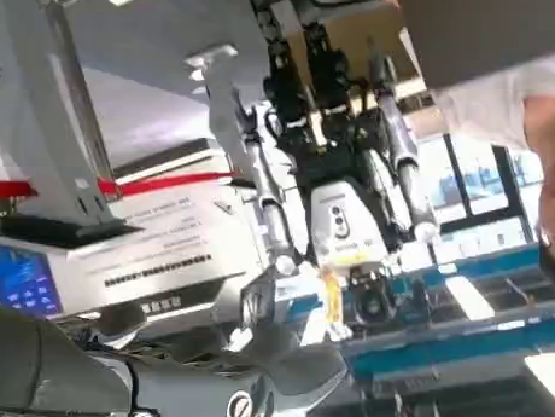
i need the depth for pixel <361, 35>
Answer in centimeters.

231.7 cm.

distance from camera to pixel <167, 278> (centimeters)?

794.9 cm.

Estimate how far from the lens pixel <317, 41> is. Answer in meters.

2.255 m.

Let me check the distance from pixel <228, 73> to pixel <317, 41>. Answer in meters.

1.598 m.

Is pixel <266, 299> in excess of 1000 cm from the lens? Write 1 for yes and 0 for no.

0

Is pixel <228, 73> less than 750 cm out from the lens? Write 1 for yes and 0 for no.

1

